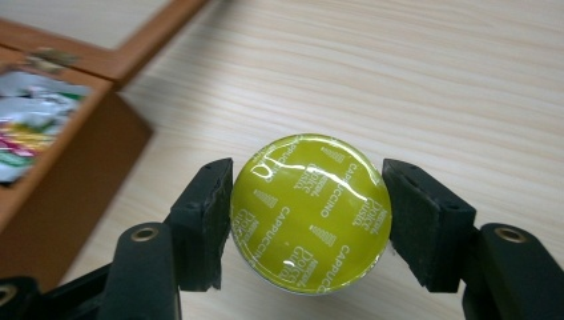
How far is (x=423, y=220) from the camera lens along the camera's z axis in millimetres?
71

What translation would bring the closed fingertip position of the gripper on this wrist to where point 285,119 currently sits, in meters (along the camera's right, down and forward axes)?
(-0.006, -0.033, 0.075)

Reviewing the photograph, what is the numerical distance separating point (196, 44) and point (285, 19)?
7.1cm

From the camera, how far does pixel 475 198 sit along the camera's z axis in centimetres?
15.8

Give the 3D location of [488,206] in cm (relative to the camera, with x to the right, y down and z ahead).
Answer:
(11.3, 2.5, 15.6)

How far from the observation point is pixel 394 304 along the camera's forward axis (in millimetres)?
140

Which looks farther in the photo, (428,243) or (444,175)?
(444,175)

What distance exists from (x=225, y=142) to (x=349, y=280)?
0.407ft

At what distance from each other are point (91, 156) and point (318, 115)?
13.0 centimetres

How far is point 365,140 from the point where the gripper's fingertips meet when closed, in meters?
0.080

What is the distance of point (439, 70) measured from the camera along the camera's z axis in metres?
0.195

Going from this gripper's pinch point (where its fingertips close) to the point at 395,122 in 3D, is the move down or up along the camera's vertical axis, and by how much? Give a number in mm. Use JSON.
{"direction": "up", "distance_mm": 30}

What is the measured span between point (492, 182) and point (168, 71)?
221 millimetres

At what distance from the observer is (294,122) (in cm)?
18.6

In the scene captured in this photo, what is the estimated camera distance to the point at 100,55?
0.156 meters

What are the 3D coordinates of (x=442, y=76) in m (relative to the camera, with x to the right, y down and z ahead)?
(0.108, -0.055, 0.192)

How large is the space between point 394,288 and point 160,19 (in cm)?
20.0

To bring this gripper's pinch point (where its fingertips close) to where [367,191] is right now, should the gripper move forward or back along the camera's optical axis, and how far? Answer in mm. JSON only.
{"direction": "back", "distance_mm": 26}

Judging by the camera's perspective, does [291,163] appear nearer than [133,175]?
Yes

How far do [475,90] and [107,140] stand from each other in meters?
0.224

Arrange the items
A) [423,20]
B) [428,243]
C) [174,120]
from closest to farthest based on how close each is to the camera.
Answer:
[428,243], [174,120], [423,20]

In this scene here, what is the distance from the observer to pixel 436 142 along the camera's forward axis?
0.174 m

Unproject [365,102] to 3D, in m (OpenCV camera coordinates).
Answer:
(0.055, -0.037, 0.188)

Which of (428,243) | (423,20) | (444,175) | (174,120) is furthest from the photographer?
(423,20)

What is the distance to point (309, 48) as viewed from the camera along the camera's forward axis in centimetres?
21.0

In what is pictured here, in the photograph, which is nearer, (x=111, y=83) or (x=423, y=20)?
(x=111, y=83)

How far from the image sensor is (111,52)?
0.516 ft
